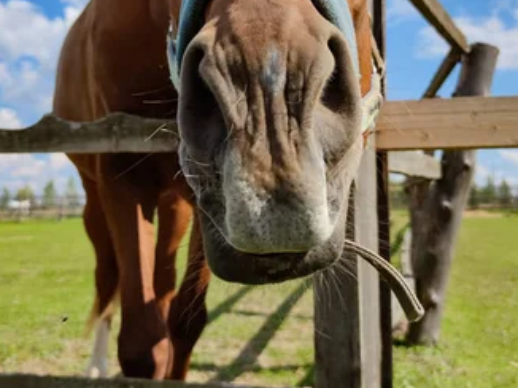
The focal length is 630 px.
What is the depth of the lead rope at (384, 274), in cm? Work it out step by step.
Opposite edges: (349, 240), (419, 319)
True size ≈ 33.1 cm
Apparent size = √((419 - 349)² + (319 - 240)²) = 106 px
Distance from the camera = focal length · true size / apparent size = 630 · 33.1 / 106 = 196.7 cm
